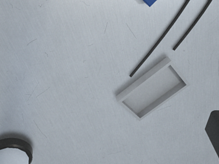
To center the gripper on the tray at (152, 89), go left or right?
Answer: Right.
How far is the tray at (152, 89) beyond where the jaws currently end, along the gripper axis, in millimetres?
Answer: ~305 millimetres.
